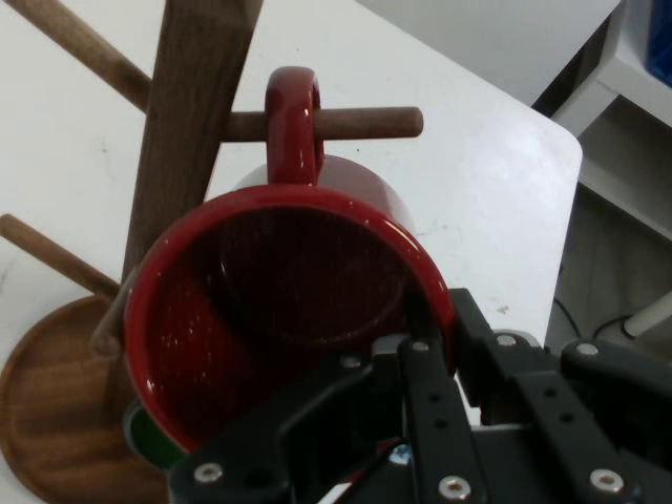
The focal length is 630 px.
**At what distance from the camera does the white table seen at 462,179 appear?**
26.0 in or so.

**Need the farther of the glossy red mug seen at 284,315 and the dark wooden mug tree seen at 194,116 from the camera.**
The glossy red mug sits farther back.

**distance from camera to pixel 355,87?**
It's 26.5 in away.

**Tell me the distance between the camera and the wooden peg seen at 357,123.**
Its depth is about 7.3 in.

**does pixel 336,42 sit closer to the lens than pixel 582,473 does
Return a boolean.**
false

